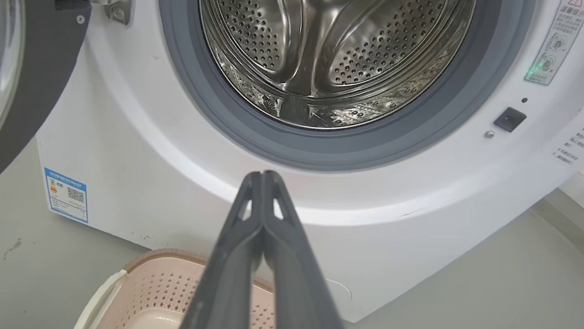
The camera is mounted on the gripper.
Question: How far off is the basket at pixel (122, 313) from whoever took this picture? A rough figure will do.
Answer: Somewhere near 16in.

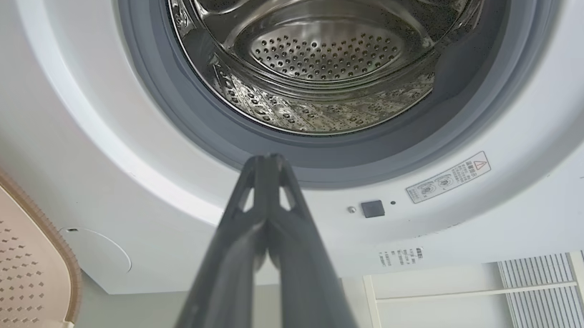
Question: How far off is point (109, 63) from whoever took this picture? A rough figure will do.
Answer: Somewhere near 13in.

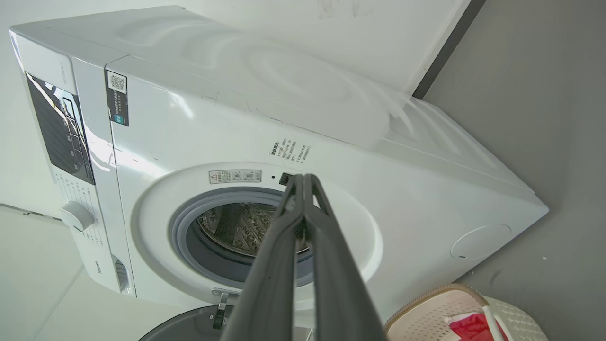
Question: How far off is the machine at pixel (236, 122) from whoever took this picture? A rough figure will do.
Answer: Somewhere near 12in.

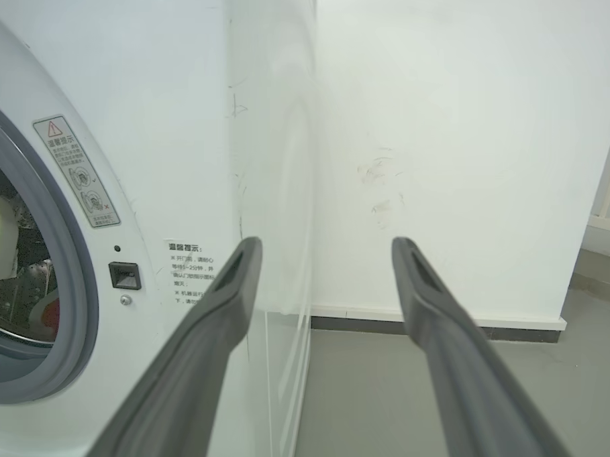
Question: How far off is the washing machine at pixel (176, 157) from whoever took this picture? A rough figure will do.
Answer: Somewhere near 8in.

